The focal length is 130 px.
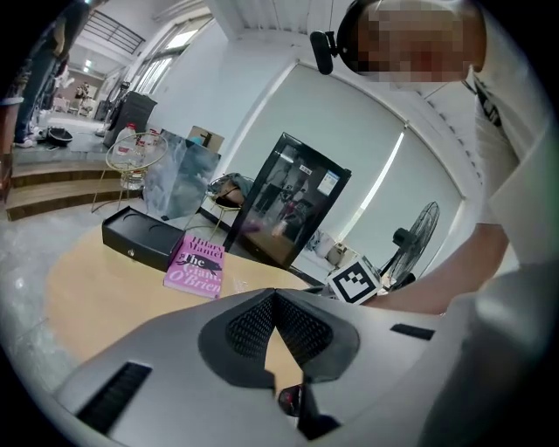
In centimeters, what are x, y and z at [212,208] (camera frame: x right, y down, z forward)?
(-85.3, -20.6, 158.7)

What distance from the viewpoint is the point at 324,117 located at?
1.315m

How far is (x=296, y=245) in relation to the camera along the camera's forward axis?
687 mm

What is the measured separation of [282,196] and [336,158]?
1.236m

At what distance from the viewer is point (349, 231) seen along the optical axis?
158.2 centimetres

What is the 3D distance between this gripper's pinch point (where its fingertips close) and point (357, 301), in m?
0.146

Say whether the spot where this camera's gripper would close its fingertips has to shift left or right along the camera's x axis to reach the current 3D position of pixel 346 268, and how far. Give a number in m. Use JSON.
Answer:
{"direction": "right", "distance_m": 0.102}

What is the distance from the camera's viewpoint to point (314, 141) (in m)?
1.408

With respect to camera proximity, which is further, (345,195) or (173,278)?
(345,195)

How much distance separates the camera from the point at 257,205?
64.9cm

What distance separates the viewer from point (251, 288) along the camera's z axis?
0.475 metres

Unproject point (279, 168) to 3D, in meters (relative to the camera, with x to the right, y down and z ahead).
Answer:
(0.005, -0.261, 0.593)

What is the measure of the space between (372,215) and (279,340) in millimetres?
1748

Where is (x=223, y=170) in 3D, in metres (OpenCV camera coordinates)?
(-0.719, -0.693, 1.557)

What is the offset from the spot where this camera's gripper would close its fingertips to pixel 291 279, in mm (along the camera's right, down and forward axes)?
(57, 241, 552)

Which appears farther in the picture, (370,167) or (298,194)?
(370,167)

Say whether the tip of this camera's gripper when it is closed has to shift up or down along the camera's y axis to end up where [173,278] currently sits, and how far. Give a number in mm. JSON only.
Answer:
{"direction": "down", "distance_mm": 97}

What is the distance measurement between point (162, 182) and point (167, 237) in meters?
1.097

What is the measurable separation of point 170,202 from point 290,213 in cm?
118.3

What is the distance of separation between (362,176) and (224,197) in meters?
1.588

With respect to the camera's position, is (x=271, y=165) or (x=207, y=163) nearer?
(x=271, y=165)

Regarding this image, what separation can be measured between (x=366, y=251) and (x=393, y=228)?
505mm

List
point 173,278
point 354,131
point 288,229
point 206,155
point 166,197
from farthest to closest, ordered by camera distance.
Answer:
point 354,131
point 206,155
point 166,197
point 288,229
point 173,278

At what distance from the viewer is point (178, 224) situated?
118.8 cm

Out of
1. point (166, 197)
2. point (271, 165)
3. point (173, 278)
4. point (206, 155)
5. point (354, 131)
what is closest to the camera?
point (173, 278)

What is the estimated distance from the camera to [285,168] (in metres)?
0.591

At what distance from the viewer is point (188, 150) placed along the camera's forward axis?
912 mm
